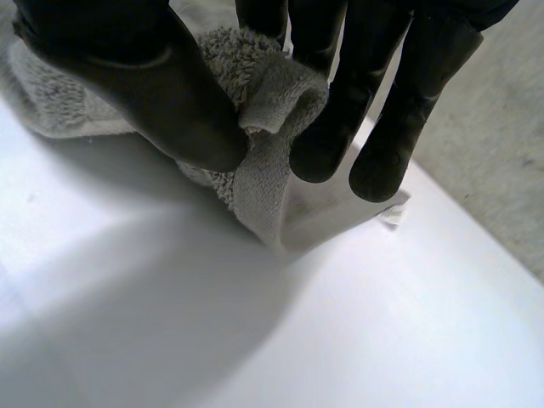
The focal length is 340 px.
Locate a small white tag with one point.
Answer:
[393, 212]

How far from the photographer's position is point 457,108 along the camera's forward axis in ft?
1.703

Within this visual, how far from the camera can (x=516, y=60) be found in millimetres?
464

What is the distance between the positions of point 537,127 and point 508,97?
0.191 feet

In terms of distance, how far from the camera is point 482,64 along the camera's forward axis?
0.487 metres

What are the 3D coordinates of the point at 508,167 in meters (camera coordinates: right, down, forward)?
(0.362, -0.052, 0.501)

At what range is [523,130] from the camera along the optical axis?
1.573 ft

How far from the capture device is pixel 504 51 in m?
0.469

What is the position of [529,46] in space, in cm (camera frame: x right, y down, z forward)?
(35.5, -21.2, 45.3)

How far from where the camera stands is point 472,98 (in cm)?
50.5

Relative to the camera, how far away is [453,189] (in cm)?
55.2

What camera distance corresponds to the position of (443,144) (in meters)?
0.543
